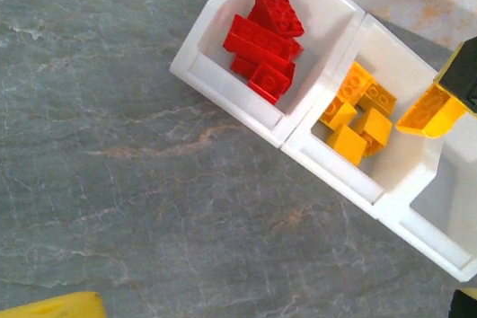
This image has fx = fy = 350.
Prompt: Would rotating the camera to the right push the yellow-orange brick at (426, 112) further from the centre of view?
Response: no

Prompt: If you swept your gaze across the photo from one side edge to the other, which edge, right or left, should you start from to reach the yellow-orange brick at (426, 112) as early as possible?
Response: right

